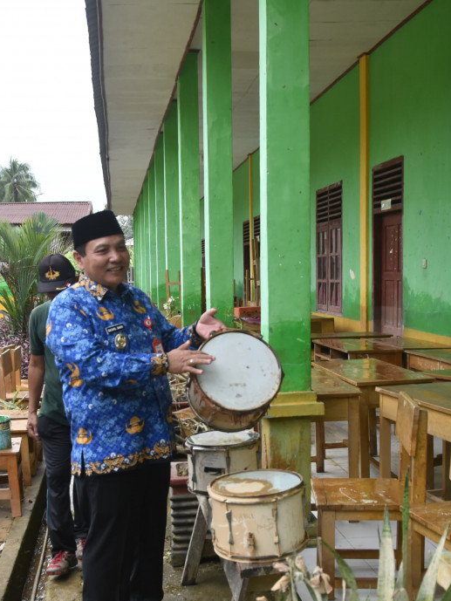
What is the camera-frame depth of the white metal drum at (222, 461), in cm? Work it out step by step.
Edge pixels: (188, 462), (260, 462)
Physical size across the view ≈ 32.9 cm
Size in the image = 260 - 188 = 72 px
Focal length ≈ 710 px
Distance = focal length * physical size / size in the image = 710 * 32.9 / 72 = 324.4 cm
